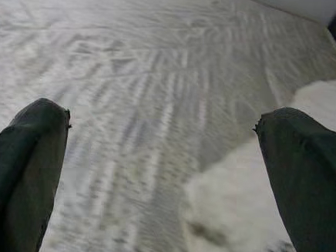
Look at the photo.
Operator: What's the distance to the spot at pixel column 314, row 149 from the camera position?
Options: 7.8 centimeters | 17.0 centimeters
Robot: 7.8 centimeters
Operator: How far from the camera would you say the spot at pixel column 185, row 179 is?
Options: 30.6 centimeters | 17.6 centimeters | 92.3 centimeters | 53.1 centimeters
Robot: 53.1 centimeters
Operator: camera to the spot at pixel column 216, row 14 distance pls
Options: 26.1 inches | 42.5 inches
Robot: 42.5 inches
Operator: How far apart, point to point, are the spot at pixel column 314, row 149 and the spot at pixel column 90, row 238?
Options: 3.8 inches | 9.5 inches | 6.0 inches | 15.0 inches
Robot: 15.0 inches
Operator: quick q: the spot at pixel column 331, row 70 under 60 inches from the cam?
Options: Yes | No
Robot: Yes
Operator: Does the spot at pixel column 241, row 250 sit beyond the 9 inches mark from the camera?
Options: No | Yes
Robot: Yes
